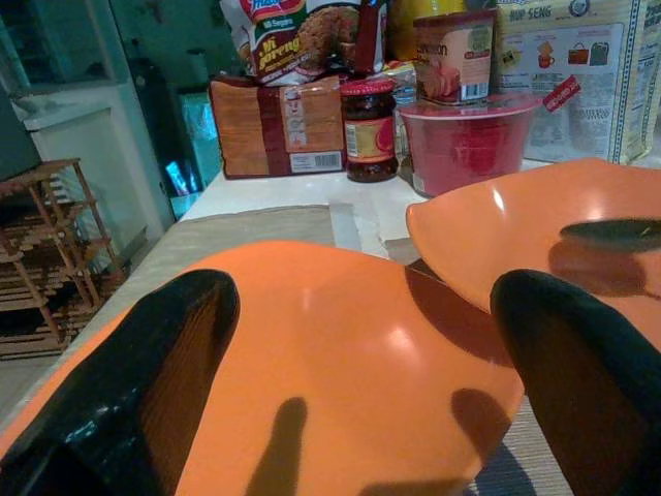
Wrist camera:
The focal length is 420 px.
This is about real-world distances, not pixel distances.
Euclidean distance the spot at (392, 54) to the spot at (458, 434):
487 millimeters
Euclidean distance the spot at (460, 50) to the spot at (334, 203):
191 millimeters
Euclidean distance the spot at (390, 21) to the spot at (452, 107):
183 millimeters
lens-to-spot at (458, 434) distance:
163 millimeters
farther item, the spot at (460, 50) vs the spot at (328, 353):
the spot at (460, 50)
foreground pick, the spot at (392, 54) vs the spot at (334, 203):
the spot at (334, 203)
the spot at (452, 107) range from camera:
398 millimeters
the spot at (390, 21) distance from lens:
506 millimeters
